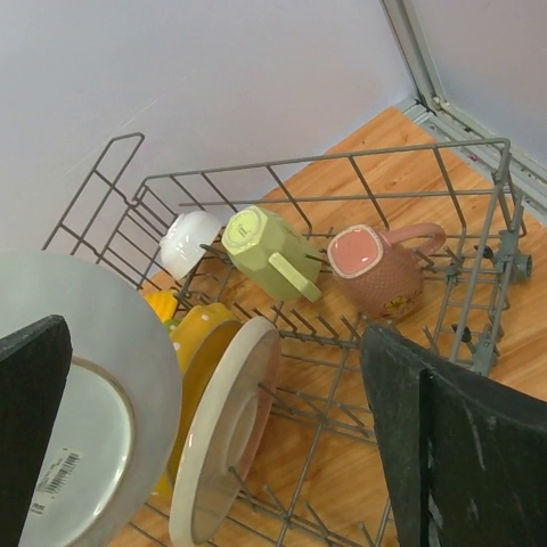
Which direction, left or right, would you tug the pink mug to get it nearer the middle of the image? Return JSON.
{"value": "left"}
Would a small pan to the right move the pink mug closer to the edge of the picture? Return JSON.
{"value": "no"}
